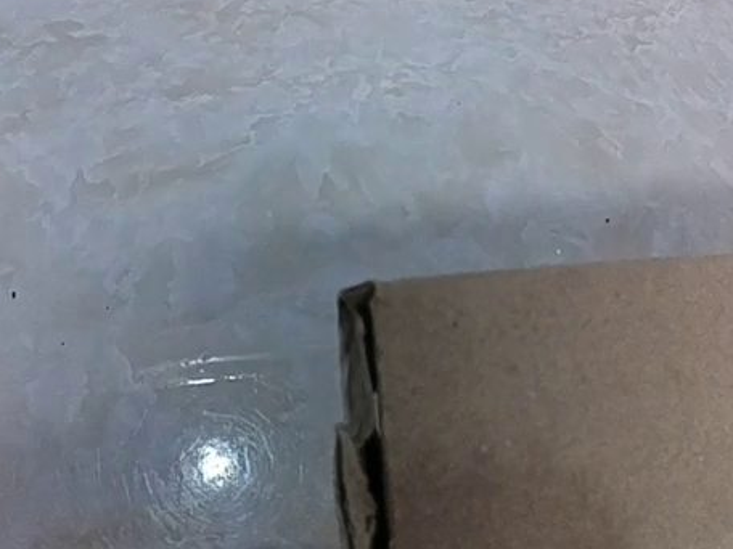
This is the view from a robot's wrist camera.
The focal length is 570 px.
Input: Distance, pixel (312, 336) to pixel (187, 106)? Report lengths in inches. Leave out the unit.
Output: 5.0
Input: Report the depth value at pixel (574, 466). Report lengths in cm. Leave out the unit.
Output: 4.8
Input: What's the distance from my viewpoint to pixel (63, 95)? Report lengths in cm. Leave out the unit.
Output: 24.7
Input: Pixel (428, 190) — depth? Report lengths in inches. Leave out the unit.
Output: 9.5
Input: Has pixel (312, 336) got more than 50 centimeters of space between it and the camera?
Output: nope
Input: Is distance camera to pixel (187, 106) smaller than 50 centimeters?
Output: yep
